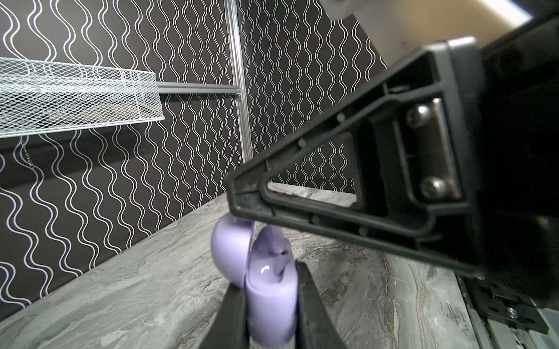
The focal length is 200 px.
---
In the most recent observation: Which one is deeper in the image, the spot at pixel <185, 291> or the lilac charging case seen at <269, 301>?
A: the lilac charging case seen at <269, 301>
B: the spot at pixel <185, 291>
B
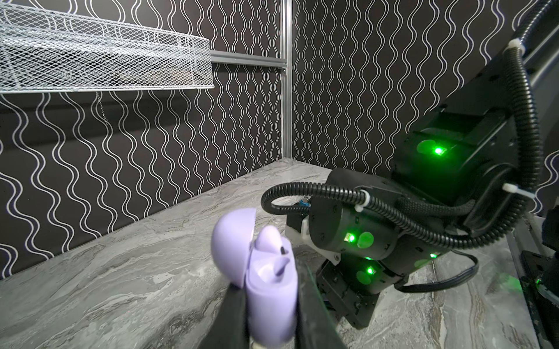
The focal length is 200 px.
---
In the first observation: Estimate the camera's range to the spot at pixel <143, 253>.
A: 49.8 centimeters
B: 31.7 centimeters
A
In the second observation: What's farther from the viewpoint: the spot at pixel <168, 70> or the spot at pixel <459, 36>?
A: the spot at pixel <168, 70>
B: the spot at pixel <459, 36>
B
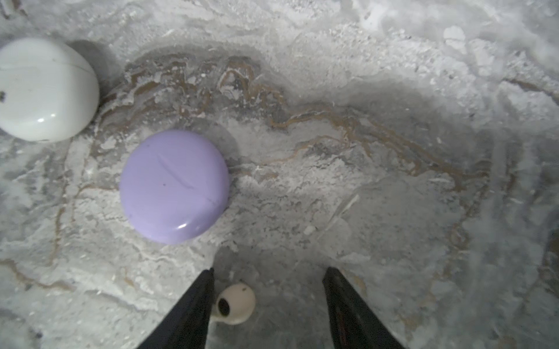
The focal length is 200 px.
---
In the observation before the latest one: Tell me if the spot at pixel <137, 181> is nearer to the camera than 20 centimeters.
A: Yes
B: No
B
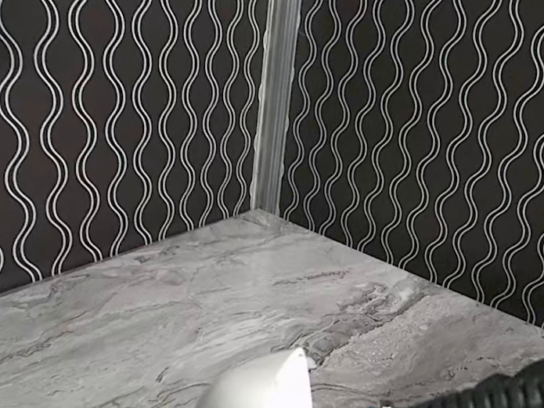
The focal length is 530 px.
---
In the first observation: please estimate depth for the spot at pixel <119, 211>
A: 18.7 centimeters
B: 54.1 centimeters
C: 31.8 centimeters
B
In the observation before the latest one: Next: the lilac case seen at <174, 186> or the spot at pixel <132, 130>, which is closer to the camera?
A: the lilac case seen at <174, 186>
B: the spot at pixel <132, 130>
A
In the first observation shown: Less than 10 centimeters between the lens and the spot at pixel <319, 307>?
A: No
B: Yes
B
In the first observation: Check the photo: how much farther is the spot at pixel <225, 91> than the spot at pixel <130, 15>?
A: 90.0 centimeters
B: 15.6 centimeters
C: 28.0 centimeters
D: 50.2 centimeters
C
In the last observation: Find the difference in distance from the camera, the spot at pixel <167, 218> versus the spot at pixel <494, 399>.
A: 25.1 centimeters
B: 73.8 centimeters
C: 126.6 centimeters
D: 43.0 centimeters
B
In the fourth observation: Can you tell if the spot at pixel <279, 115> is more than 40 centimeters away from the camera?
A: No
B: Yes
B
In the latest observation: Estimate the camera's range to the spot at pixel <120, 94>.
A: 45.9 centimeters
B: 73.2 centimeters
B
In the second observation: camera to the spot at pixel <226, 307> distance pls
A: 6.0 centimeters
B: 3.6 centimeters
A
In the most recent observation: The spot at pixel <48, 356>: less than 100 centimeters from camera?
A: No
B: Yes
B
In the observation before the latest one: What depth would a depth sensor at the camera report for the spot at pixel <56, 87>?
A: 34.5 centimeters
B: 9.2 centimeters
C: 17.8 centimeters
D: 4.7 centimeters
B
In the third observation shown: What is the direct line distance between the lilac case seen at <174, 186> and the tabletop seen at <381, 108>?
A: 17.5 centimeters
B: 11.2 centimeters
B
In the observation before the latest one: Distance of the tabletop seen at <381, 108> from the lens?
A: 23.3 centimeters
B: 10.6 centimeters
B
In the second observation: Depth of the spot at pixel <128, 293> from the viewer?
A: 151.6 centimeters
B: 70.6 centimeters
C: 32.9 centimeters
C
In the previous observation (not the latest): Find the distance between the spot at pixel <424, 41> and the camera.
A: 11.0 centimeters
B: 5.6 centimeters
A
